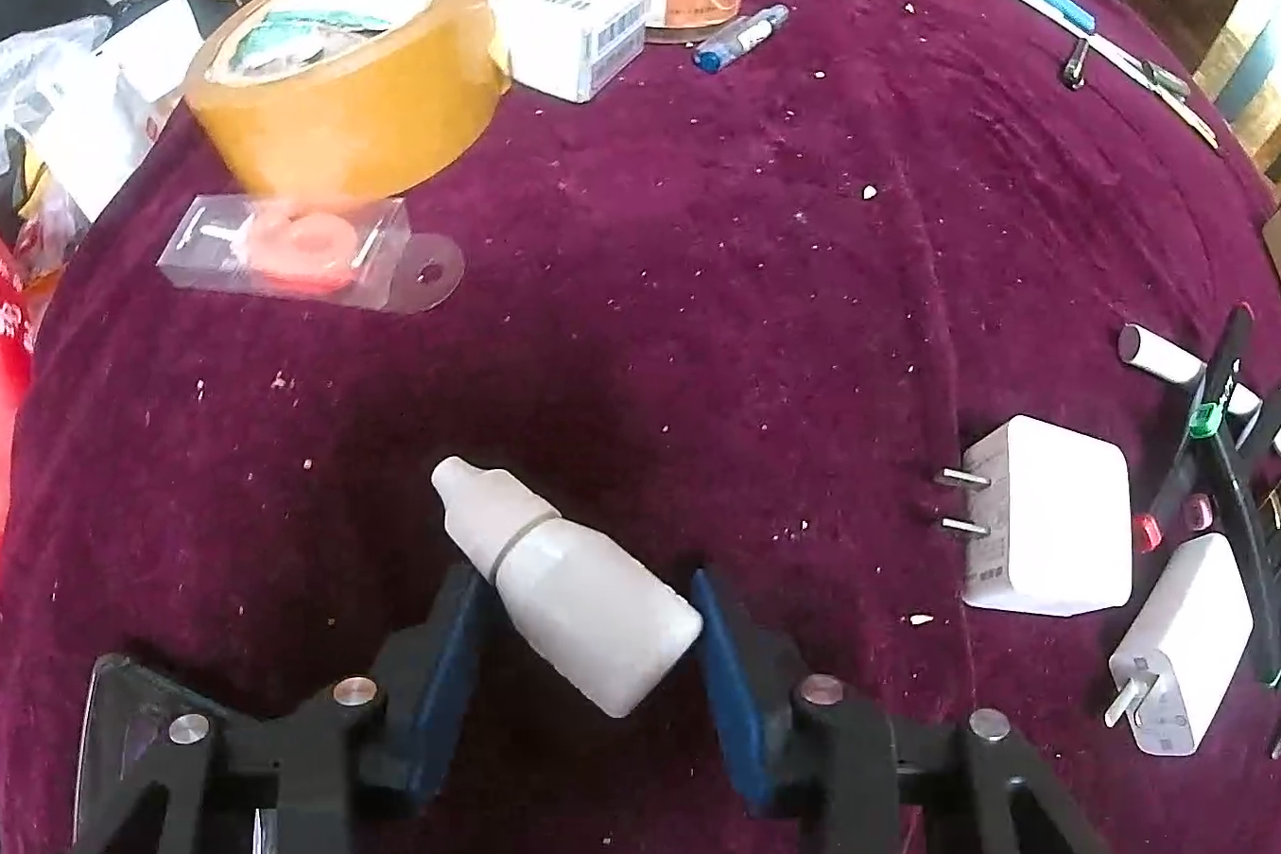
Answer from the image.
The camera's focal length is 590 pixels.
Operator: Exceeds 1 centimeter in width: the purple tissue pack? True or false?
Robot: I can't see the purple tissue pack here.
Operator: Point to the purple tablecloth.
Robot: (x=711, y=280)
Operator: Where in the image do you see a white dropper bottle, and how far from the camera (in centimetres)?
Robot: (x=579, y=592), 10 centimeters
